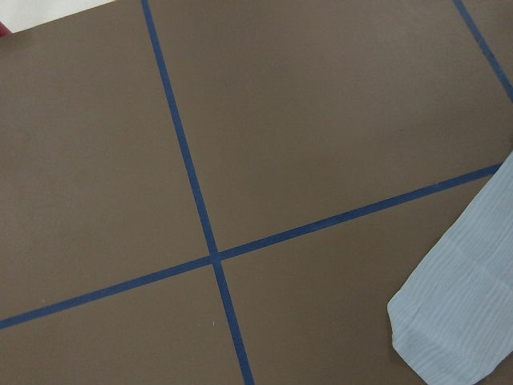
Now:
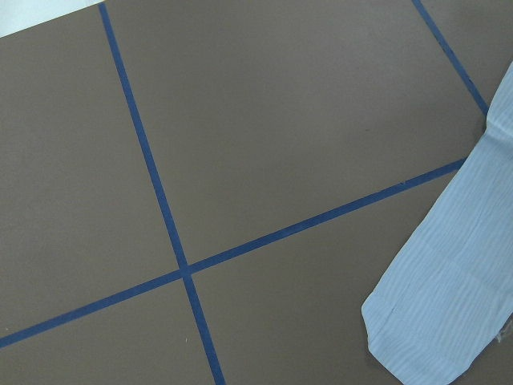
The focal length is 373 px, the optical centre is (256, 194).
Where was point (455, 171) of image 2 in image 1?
[490, 175]
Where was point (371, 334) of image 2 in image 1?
[396, 331]
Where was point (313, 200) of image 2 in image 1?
[344, 196]
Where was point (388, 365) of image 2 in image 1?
[411, 362]
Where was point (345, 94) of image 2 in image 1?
[381, 92]
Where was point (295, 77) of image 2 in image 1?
[332, 73]
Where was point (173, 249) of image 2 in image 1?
[205, 236]
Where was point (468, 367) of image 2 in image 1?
[492, 370]
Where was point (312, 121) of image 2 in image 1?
[347, 118]
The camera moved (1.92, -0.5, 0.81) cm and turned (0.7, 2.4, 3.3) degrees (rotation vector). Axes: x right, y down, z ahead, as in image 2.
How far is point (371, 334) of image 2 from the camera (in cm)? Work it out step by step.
Match in image 1: (396, 331)
Lens distortion: small
Without the rotation = (396, 331) rotated by (-0.7, -2.4, -3.3) degrees = (387, 326)
Parallax in x = 387 - 371 = 16 px
Pixels from centre = 387 - 256 = 131 px
Depth = (focal length * move right - pixels from centre * move ahead) / parallax = (373 * 1.92 - 131 * 0.81) / 16 = (716.16 - 106.11) / 16 = 610.05 / 16 = 38.1 cm
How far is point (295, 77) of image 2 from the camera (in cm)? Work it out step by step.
Match in image 1: (332, 73)
Lens distortion: small
Without the rotation = (332, 73) rotated by (-0.7, -2.4, -3.3) degrees = (309, 75)
Parallax in x = 309 - 295 = 14 px
Pixels from centre = 309 - 256 = 53 px
Depth = (focal length * move right - pixels from centre * move ahead) / parallax = (373 * 1.92 - 53 * 0.81) / 14 = (716.16 - 42.93) / 14 = 673.23 / 14 = 48.1 cm
